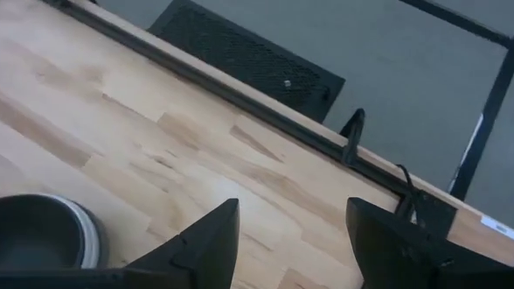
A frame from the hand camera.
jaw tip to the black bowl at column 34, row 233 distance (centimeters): 38.4
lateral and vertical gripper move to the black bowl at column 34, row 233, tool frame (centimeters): left by 29.5; down by 15.0
